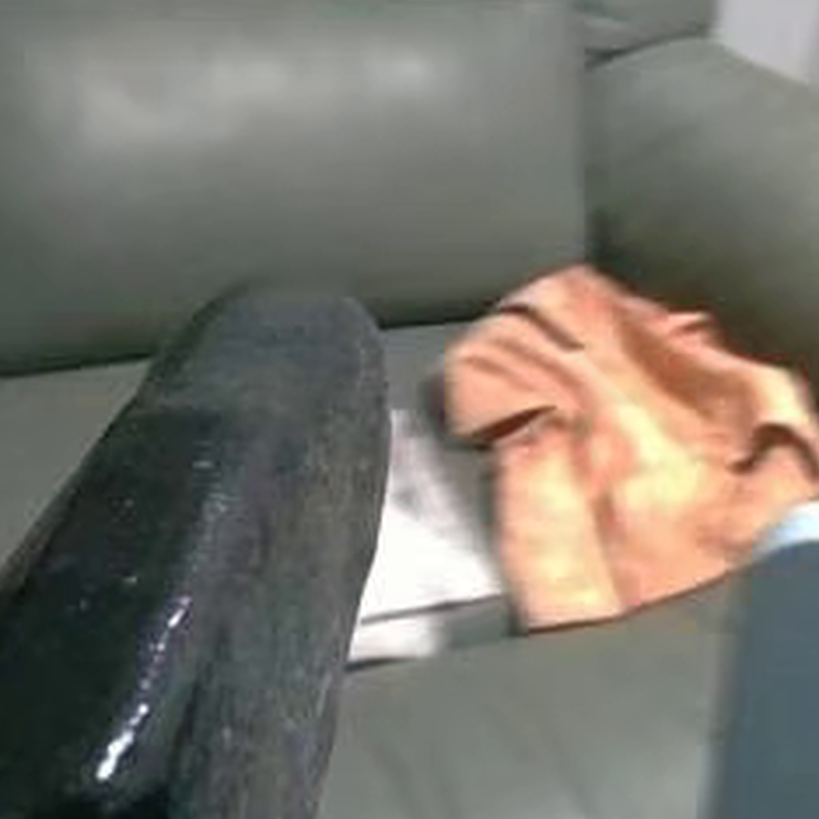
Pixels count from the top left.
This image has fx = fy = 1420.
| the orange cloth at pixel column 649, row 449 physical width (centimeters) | 19.4 |
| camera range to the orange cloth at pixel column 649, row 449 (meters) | 0.879 |
